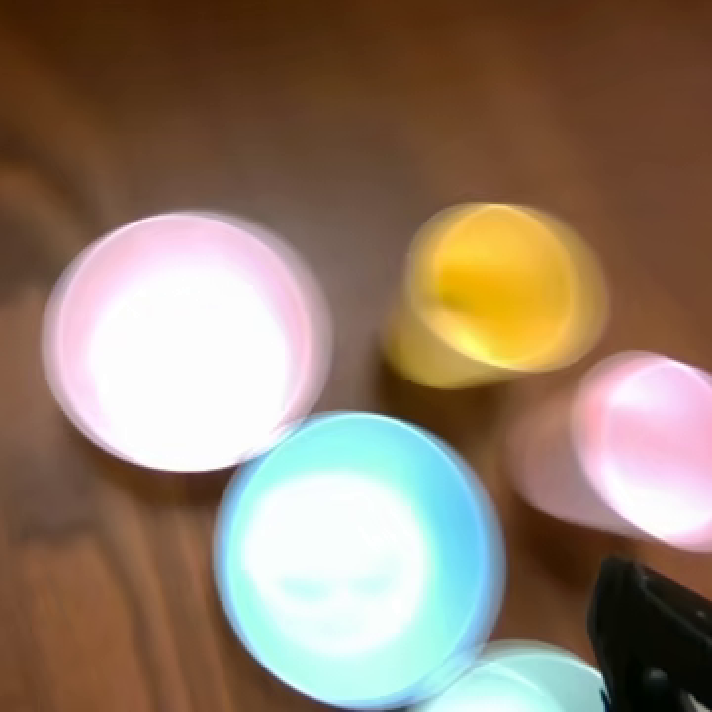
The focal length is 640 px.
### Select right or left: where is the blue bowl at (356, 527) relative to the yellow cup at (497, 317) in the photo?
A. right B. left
B

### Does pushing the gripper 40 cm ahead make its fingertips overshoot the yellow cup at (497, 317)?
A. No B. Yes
B

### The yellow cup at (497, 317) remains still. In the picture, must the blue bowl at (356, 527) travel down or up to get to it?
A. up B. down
A

